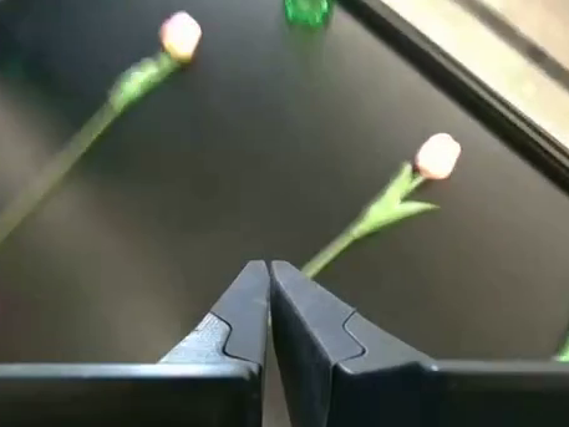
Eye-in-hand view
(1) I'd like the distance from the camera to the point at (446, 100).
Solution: 50.2 cm
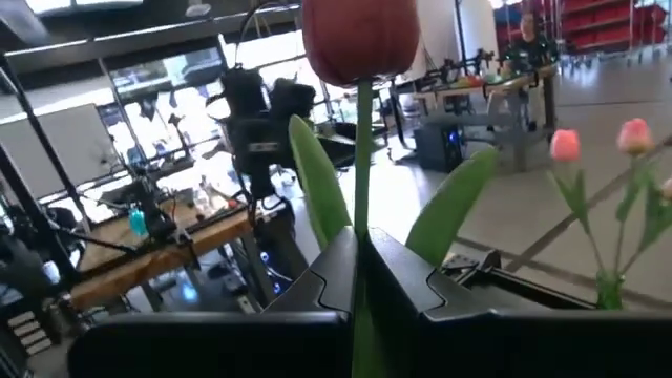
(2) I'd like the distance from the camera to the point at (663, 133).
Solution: 299.5 cm
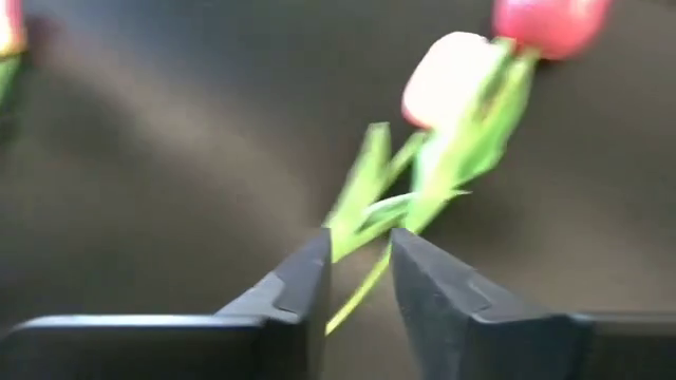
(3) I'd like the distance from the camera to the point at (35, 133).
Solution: 25.5 cm
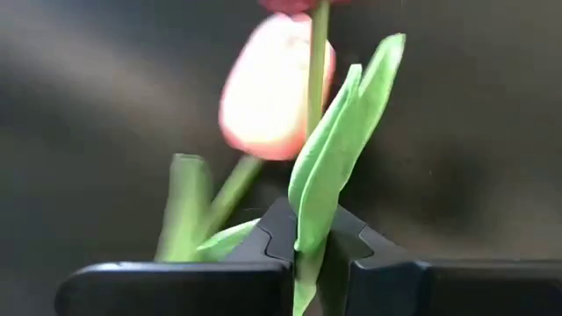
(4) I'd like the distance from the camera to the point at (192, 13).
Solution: 13.9 cm
